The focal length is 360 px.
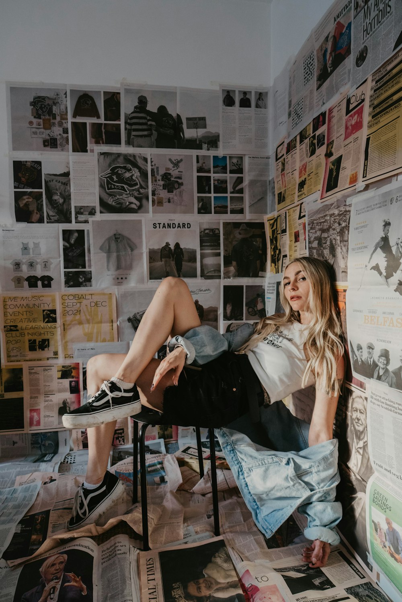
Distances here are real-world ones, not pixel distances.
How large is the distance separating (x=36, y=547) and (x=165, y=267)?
1184 mm

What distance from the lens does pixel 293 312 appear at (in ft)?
4.62

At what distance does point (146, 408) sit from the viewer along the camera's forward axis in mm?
1281

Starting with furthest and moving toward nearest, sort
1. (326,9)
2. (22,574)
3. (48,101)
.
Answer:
(48,101) → (326,9) → (22,574)

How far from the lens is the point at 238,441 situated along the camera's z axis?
126 cm

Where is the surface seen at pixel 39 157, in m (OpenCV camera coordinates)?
(-0.74, -0.66, 1.66)

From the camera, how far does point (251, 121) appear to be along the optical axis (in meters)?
1.79

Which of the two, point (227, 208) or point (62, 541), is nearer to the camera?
point (62, 541)

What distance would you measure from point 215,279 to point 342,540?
45.8 inches

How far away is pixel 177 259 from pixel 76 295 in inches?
20.1

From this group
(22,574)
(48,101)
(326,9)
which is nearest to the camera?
(22,574)

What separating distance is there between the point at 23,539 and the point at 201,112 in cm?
186

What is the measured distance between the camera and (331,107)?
1209 mm

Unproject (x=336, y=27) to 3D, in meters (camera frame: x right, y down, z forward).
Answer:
(0.44, -0.88, 1.17)

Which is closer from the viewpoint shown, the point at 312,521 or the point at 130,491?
the point at 312,521

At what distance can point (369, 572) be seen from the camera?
3.30 feet

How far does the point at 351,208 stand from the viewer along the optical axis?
110 centimetres

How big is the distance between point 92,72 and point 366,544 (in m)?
2.10

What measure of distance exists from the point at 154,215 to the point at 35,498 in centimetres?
129

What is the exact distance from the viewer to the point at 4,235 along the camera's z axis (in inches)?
65.6

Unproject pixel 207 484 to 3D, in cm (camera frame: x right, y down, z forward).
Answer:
(2, 72, 143)

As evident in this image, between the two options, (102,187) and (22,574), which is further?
(102,187)

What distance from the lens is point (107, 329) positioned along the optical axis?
1.75 metres
